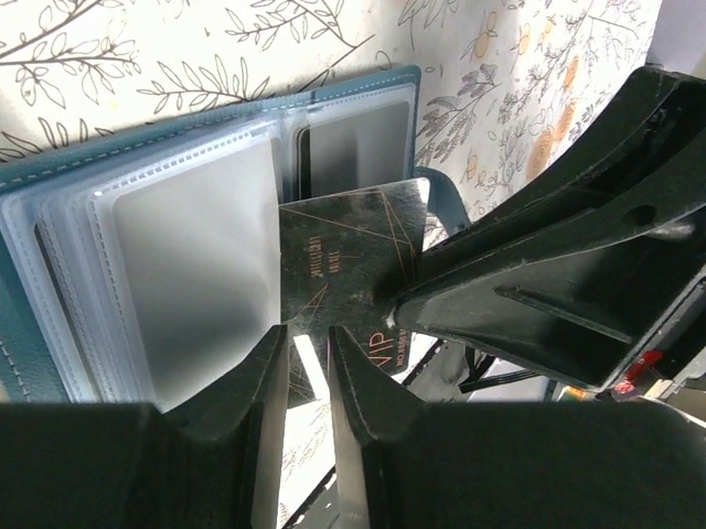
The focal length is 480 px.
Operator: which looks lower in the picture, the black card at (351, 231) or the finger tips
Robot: The finger tips.
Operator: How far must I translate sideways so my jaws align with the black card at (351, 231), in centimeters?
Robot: Right: 1.3 cm.
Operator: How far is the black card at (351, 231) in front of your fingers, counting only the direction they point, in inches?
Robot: Approximately 1.0 in.
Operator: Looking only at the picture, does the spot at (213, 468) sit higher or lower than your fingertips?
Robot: Lower.
